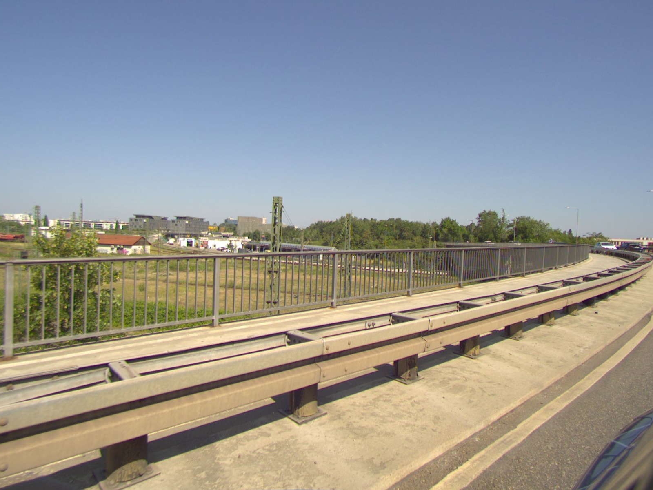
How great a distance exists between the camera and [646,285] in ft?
42.2

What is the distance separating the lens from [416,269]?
900 centimetres

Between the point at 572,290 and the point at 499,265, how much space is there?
5.86 metres

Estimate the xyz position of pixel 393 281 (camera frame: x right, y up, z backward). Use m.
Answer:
(1.35, -0.70, -8.39)

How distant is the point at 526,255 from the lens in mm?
14033

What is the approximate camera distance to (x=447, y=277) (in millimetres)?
10269

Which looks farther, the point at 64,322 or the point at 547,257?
the point at 64,322

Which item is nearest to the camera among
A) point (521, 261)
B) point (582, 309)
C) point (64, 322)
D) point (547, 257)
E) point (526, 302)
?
point (526, 302)

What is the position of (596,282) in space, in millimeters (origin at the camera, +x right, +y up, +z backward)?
(4751, -630, -7533)

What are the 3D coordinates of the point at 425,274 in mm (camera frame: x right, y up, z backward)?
(2201, -622, -9240)

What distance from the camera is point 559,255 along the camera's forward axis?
1761 cm

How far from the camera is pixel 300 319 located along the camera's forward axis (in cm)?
3932

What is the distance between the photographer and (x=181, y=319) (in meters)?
38.0

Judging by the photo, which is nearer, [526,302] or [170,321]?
[526,302]

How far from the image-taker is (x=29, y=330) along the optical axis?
1758 centimetres

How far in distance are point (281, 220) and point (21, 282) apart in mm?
15704

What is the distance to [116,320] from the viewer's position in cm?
3767

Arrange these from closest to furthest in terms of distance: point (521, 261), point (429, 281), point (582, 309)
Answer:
point (582, 309) < point (429, 281) < point (521, 261)

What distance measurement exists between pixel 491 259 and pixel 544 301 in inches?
241

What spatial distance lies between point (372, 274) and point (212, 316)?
34647 millimetres

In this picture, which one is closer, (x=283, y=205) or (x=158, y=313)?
(x=283, y=205)

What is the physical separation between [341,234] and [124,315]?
22774mm

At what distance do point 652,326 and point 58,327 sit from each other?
20.3 metres
